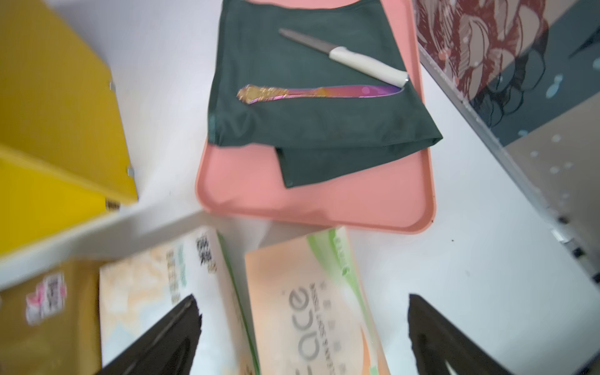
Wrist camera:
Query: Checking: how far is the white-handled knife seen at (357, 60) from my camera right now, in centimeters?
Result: 29.0
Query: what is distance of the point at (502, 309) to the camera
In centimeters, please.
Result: 21.3
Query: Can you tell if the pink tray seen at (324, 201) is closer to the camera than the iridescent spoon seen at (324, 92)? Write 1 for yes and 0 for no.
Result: 1
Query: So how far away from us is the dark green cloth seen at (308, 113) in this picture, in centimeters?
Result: 26.8
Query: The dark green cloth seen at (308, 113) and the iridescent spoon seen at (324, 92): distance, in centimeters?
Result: 3.9
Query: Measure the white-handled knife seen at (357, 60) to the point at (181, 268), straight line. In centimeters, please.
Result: 30.7
